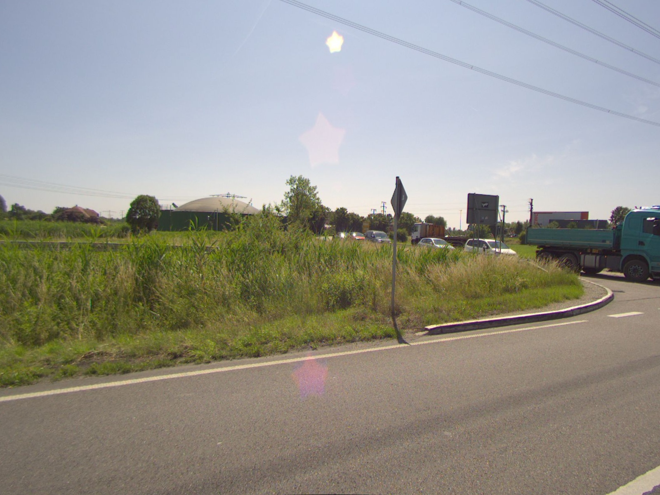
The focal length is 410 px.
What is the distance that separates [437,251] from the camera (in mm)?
14302

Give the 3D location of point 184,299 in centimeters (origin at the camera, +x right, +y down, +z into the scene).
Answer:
(-278, 95, 778)

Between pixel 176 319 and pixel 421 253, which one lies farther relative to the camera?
pixel 421 253

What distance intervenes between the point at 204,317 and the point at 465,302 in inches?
218

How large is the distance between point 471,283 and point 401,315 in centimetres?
454

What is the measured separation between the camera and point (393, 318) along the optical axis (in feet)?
25.2

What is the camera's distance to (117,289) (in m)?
7.31

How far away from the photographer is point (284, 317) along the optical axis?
7.75 metres

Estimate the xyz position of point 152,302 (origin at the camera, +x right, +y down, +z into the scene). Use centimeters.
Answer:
(-332, 99, 759)

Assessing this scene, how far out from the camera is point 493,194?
895 inches

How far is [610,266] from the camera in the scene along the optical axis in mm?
20331

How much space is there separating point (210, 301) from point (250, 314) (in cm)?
81

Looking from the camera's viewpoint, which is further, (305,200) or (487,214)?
(305,200)

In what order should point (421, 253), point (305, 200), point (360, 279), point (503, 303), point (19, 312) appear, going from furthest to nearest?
point (305, 200), point (421, 253), point (360, 279), point (503, 303), point (19, 312)

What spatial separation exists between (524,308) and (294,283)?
5269mm

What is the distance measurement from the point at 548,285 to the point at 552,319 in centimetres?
475

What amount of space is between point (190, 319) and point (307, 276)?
315 centimetres

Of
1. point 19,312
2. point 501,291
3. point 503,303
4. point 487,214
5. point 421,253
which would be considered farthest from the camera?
point 487,214

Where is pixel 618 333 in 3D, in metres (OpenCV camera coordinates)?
(5.24, 1.51, 7.33)

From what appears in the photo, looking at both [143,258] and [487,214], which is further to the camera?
[487,214]

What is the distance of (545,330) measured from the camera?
297 inches

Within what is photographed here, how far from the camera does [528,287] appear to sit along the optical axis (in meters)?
11.9

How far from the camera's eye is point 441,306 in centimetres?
842
